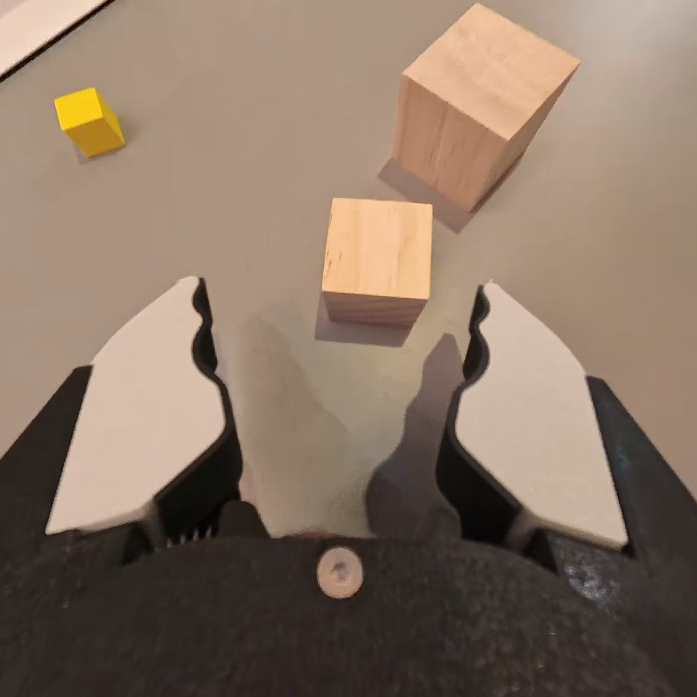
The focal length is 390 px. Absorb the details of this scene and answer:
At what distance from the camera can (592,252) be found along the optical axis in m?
0.179

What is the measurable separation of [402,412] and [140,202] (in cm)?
16.3

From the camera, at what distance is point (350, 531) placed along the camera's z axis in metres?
0.158

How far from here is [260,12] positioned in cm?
21.0

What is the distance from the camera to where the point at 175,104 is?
0.198 metres

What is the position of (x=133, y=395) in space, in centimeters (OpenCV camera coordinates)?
(-4.3, 0.9, 7.9)

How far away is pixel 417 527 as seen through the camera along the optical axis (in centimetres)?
15.8

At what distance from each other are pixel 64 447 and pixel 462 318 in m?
0.148

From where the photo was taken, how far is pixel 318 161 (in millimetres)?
190

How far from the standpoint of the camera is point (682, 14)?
207 mm

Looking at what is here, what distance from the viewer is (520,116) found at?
13.6 cm

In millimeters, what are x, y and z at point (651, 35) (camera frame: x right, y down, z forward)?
(174, -180, 204)

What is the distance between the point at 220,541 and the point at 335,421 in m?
0.111

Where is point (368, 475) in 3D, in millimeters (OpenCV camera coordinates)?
(8, 49, 162)

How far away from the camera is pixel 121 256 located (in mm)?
181
